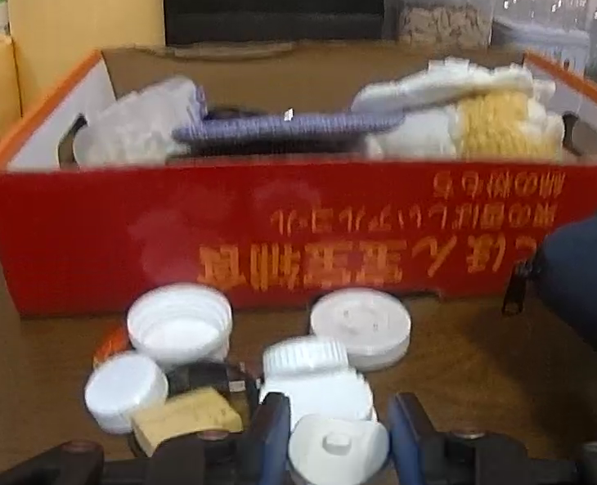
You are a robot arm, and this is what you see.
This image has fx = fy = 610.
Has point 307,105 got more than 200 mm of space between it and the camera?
Yes.

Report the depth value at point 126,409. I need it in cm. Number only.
19.2

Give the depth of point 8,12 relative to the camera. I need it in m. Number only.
0.460

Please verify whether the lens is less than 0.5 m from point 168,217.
Yes.

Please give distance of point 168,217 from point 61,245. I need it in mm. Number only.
47

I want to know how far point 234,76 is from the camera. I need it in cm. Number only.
42.9

